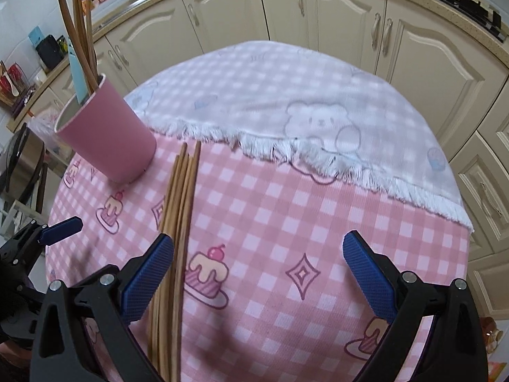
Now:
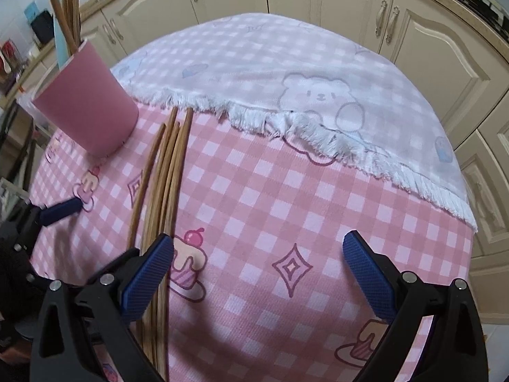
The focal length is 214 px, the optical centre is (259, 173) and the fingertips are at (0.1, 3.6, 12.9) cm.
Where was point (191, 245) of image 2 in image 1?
[214, 259]
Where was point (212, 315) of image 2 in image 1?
[234, 319]
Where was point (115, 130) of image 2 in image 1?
[135, 158]
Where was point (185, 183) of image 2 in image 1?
[205, 206]
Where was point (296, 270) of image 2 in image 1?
[306, 276]
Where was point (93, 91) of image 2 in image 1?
[115, 124]
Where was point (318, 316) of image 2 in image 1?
[327, 315]
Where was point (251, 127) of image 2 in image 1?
[261, 154]
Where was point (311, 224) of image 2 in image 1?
[317, 235]
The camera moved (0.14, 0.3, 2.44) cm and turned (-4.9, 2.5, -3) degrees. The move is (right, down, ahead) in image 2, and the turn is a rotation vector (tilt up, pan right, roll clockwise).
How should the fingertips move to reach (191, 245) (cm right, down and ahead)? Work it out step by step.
Match in image 1: (214, 259)
Lens distortion: too large to triangulate
Estimated depth ≈ 14.1 cm
Right of the camera ≈ -4.8 cm
Down from the camera ≈ 5.1 cm
Offset = (right, down, depth) - fingertips = (-4.8, 5.1, 14.1) - (0.1, 3.6, 12.9) = (-4.9, 1.5, 1.2) cm
Between the fingers? maybe
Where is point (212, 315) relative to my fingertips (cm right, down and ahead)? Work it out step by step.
Match in image 1: (234, 319)
Lens distortion: too large to triangulate
Estimated depth ≈ 11.9 cm
Right of the camera ≈ -3.2 cm
Down from the camera ≈ 9.6 cm
Offset = (right, down, depth) - fingertips = (-3.2, 9.6, 11.9) - (0.1, 3.6, 12.9) = (-3.3, 6.0, -1.0) cm
Between the fingers? no
